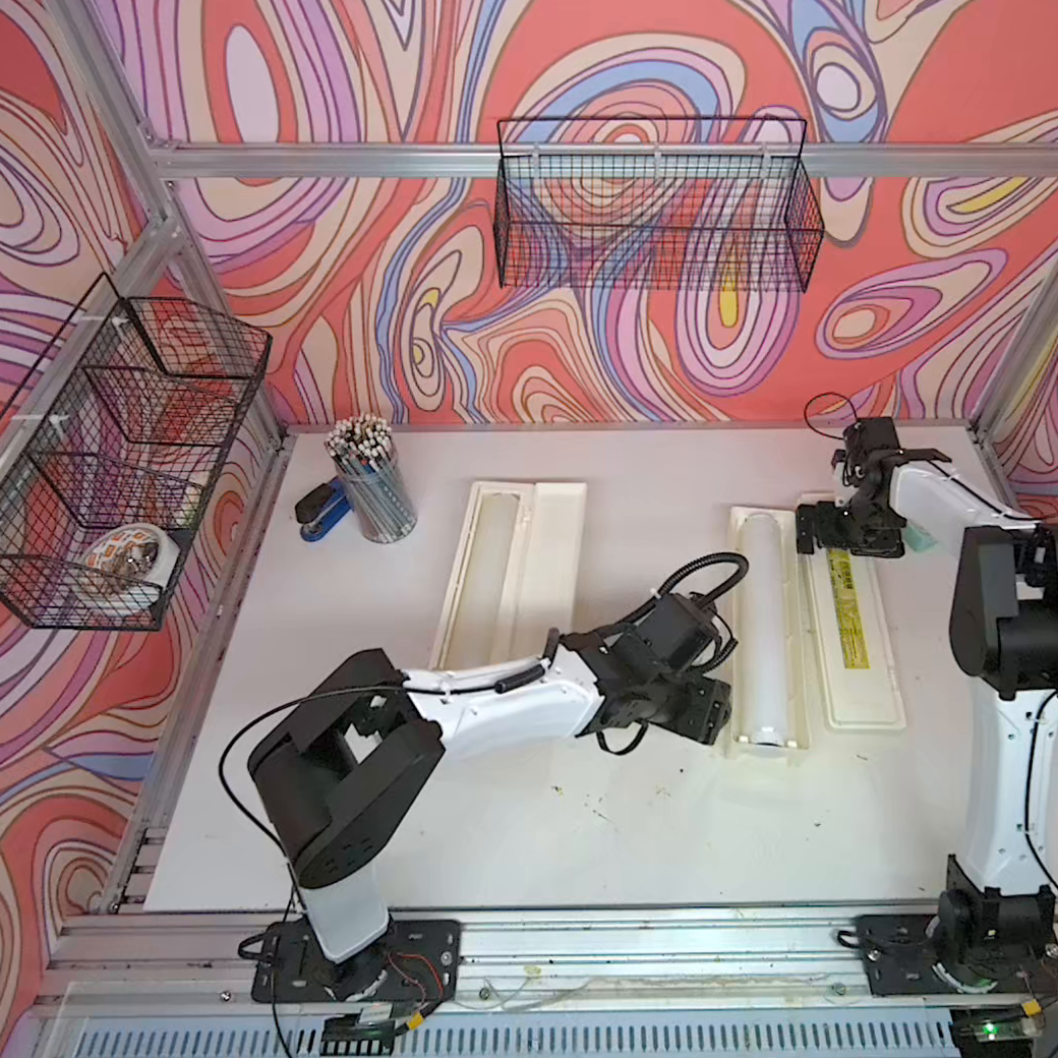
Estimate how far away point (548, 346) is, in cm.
115.3
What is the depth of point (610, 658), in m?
0.660
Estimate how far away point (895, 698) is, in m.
0.897
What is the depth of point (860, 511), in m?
0.904
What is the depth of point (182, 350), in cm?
99.0
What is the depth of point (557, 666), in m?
0.606
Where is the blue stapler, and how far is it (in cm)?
(319, 511), 107.1 cm
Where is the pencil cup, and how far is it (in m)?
(361, 447), 0.950 m
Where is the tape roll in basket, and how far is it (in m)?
(142, 549), 0.744 m
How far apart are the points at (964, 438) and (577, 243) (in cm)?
70.5
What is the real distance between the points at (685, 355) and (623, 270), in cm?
17.9
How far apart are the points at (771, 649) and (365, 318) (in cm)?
74.7
